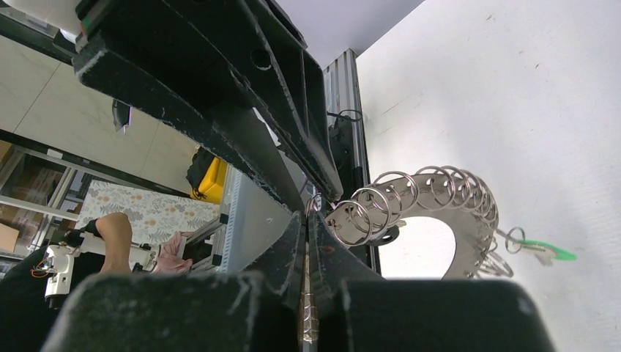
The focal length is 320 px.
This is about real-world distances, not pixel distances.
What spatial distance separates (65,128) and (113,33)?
2749mm

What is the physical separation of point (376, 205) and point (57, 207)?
2.82 m

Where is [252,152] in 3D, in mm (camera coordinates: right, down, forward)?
(-29, -13, 155)

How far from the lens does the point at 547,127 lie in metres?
0.35

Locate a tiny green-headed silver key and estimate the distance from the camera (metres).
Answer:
(551,251), 0.306 metres

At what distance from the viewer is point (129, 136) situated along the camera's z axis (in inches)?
99.28

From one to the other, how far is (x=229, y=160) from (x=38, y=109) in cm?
278.8

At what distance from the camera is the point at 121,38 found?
115 millimetres

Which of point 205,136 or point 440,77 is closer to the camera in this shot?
point 205,136

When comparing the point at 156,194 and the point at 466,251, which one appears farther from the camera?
the point at 156,194

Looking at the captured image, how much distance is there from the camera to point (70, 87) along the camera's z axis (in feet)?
7.66

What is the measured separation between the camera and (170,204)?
2.46 meters

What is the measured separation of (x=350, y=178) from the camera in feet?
1.88

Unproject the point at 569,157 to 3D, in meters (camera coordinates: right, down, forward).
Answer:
(0.269, -0.022, 0.326)

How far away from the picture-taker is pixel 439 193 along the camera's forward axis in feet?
0.55

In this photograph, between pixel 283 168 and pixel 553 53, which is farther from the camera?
pixel 553 53

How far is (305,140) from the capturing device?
0.15 m
